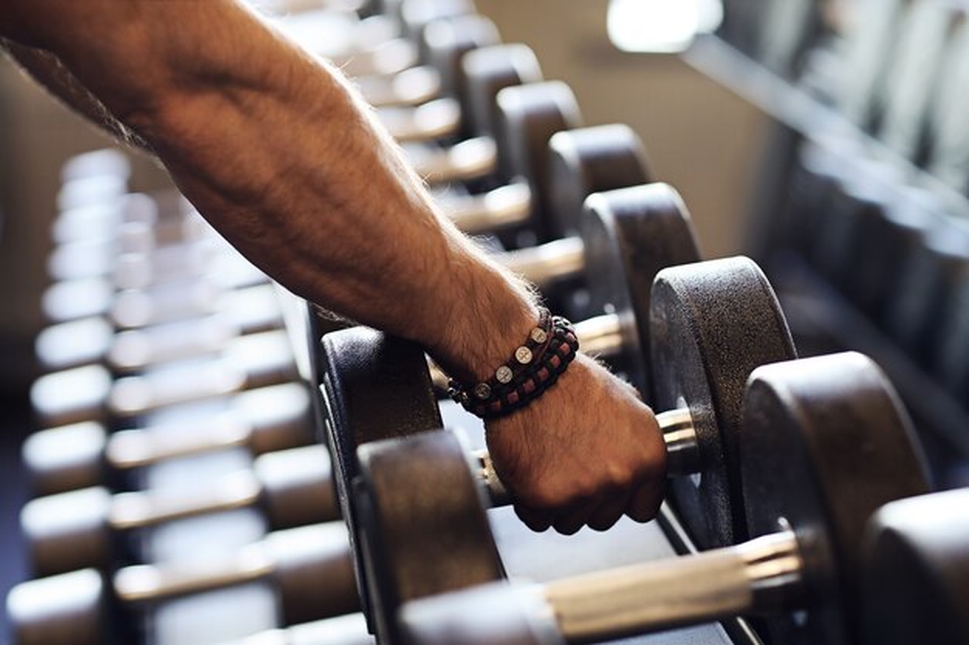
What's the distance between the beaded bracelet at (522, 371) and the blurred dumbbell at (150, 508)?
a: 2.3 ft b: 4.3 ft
a: 2.3 ft

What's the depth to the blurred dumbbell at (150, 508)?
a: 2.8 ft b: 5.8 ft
b: 5.8 ft

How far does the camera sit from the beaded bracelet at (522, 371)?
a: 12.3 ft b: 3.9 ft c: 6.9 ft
b: 3.9 ft

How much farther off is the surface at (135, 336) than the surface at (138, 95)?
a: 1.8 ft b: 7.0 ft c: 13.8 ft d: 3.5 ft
d: 3.5 ft

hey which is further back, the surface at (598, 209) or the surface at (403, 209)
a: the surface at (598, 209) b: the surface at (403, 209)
a: the surface at (598, 209)

